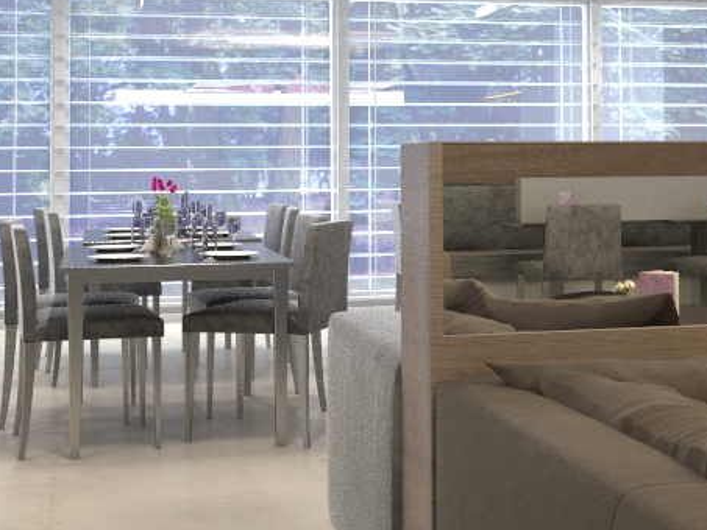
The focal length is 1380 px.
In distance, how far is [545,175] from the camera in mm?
2325

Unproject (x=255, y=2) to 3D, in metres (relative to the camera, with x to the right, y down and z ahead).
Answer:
(-0.63, -1.68, 8.80)

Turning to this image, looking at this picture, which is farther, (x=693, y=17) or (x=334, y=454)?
(x=693, y=17)

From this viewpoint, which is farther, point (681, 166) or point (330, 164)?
point (330, 164)

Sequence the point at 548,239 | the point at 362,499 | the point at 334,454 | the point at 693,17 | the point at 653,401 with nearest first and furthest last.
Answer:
the point at 653,401 → the point at 548,239 → the point at 362,499 → the point at 334,454 → the point at 693,17

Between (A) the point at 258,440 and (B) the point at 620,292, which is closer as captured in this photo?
(B) the point at 620,292

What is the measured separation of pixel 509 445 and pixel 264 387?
4324 millimetres

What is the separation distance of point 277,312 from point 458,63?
4589mm

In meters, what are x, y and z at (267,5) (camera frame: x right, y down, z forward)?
(-0.56, -1.66, 8.81)

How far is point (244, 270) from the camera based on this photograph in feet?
15.8

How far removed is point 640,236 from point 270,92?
6.66 metres

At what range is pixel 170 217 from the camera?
531 centimetres

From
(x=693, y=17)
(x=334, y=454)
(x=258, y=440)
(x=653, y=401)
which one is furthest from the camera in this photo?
(x=693, y=17)

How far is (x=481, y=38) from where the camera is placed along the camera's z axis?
9.08 metres

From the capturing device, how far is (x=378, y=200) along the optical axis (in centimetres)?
903

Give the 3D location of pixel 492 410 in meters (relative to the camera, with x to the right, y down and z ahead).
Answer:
(0.20, 0.21, 2.00)

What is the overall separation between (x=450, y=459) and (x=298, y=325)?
8.85 ft

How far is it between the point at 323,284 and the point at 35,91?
4.23 m

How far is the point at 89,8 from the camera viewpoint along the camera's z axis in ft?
27.9

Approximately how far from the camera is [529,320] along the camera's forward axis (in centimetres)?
234

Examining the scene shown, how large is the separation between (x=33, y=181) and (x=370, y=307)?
2.23m

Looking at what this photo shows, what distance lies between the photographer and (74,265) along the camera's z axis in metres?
4.74

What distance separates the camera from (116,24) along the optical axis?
8.65m
